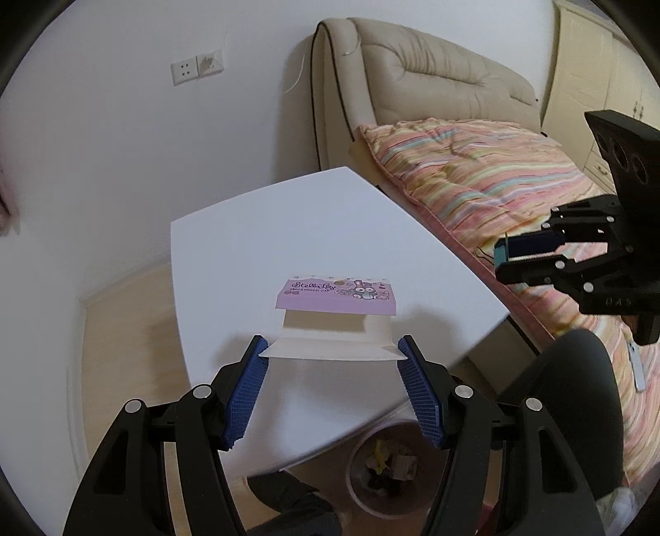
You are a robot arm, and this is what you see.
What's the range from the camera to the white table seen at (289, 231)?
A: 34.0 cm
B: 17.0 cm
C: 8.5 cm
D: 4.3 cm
A
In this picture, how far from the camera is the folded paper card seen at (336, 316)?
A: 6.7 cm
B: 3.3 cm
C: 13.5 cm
C
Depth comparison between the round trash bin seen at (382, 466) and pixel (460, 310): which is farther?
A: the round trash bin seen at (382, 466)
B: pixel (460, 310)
A
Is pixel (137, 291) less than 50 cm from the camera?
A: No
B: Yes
A
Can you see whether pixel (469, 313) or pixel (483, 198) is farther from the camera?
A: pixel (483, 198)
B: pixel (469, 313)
A
